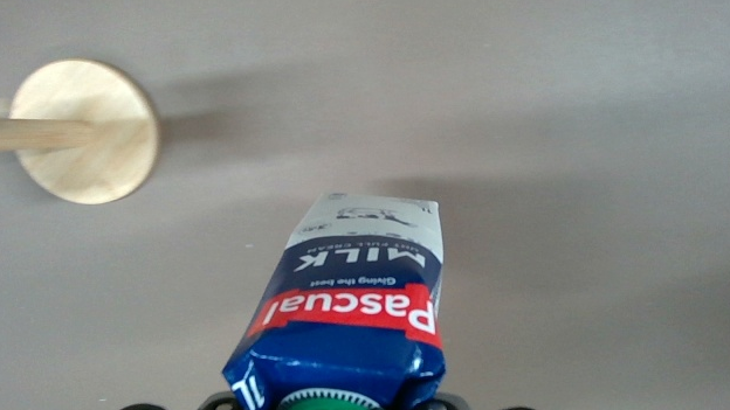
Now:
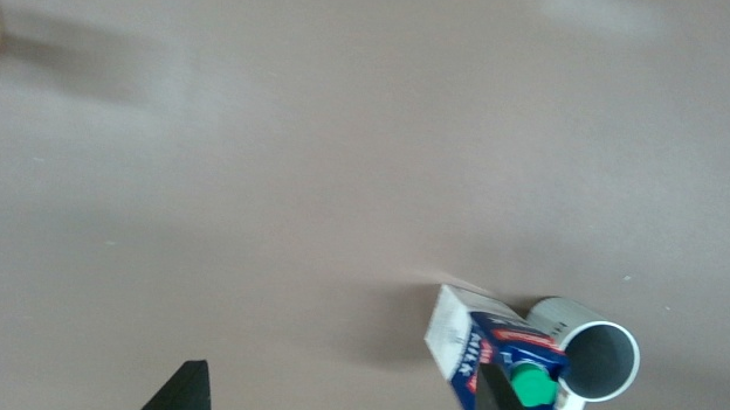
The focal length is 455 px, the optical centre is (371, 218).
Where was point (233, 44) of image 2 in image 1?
[424, 27]
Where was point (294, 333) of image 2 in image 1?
[592, 336]
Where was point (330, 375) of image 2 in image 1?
[645, 367]
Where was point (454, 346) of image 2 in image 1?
out of view
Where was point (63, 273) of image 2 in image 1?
hidden
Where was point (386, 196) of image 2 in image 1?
[661, 143]
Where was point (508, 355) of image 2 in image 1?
out of view
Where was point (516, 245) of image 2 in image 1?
out of view
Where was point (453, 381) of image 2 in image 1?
out of view
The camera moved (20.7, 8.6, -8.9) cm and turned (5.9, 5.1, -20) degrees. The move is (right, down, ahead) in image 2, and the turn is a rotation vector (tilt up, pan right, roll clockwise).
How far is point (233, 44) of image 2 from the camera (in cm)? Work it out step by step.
Same point in image 1: (424, 27)
Lens distortion: small
Corrected for the turn = (424, 27) rotated by (-5.9, -5.1, 20) degrees = (434, 102)
Parallax in x = 434 − 233 = 201 px
Pixels from centre = 434 − 371 = 63 px
Depth = (focal length × move right − pixels from centre × move ahead) / parallax = (455 × 20.7 − 63 × (-8.9)) / 201 = (9418.5 − (-560.7)) / 201 = 9979.2 / 201 = 49.6 cm
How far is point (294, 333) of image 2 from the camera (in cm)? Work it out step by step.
Same point in image 1: (592, 336)
Lens distortion: small
Corrected for the turn = (592, 336) rotated by (-5.9, -5.1, 20) degrees = (491, 445)
Parallax in x = 491 − 294 = 197 px
Pixels from centre = 491 − 371 = 120 px
Depth = (focal length × move right − pixels from centre × move ahead) / parallax = (455 × 20.7 − 120 × (-8.9)) / 197 = (9418.5 − (-1068)) / 197 = 10486.5 / 197 = 53.2 cm
